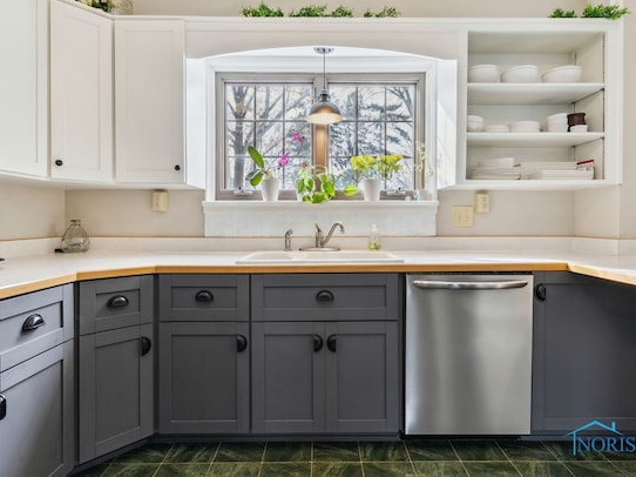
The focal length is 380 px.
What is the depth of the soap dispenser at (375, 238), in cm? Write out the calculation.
Edges: (374, 223), (374, 250)
True span ~ 16.8 cm
Apparent span = 250 - 223 = 27 px
Distance from the camera = focal length * true span / apparent span = 380 * 16.8 / 27 = 236.4 cm
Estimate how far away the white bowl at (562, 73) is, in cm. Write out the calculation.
Edges: (543, 74), (581, 74)
True span ~ 22.1 cm
Apparent span = 581 - 543 = 38 px
Distance from the camera = focal length * true span / apparent span = 380 * 22.1 / 38 = 221.0 cm
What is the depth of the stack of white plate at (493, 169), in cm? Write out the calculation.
Edges: (471, 169), (520, 168)
True span ~ 28.5 cm
Apparent span = sqrt((520 - 471)**2 + (169 - 168)**2) = 49 px
Distance from the camera = focal length * true span / apparent span = 380 * 28.5 / 49 = 221.0 cm
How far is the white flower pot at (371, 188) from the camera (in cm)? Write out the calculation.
Edges: (370, 177), (370, 201)
True span ~ 14.9 cm
Apparent span = 201 - 177 = 24 px
Distance from the camera = focal length * true span / apparent span = 380 * 14.9 / 24 = 235.9 cm
